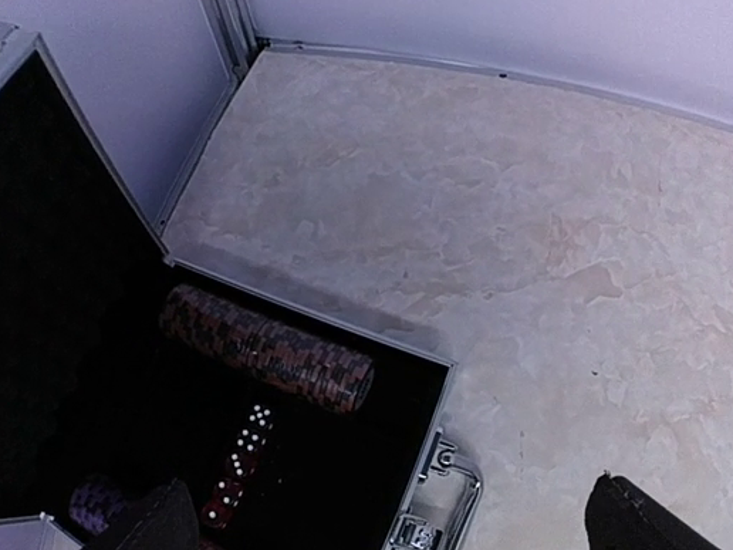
How far into the scene is the point at (x=490, y=375), counting from the camera?
310 millimeters.
How far into the scene is the point at (x=534, y=186), counting from the camera?
369 millimeters.
How far into the scene is the point at (x=513, y=27), counting from the camera?
404 millimeters.
How far into the scene is the point at (x=139, y=540), counting from the camera?
74 millimeters.
